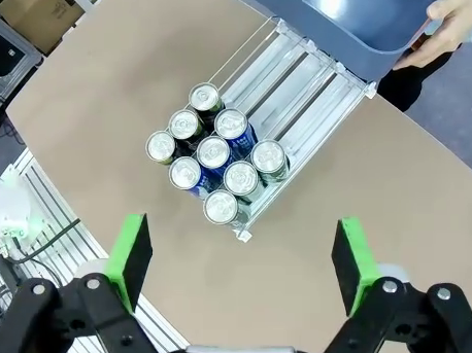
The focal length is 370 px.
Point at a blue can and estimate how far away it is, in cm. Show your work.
Position in the image: (234, 130)
Opposite edges: (226, 141), (248, 121)
Span in pixels = sqrt((248 - 226)^2 + (141 - 121)^2) = 30 px
Real span ≈ 4.5 cm
Distance = focal length * real span / span in pixels = 370 * 4.5 / 30 = 55.5 cm
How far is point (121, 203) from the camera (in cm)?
72.7
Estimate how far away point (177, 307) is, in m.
0.64
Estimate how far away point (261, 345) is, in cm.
59.1
